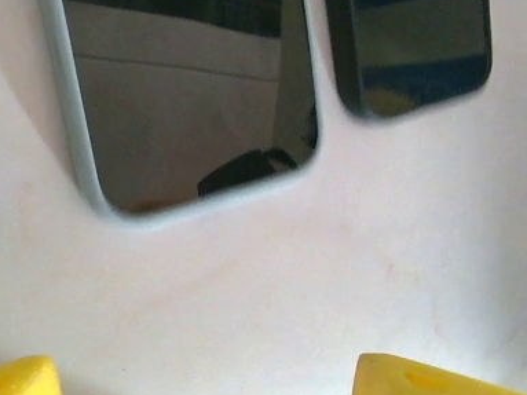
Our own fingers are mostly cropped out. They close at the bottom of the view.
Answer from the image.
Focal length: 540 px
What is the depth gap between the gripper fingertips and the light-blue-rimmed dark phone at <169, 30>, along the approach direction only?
approximately 6.6cm
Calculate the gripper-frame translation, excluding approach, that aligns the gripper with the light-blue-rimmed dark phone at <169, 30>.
0.9cm to the left / 4.8cm up
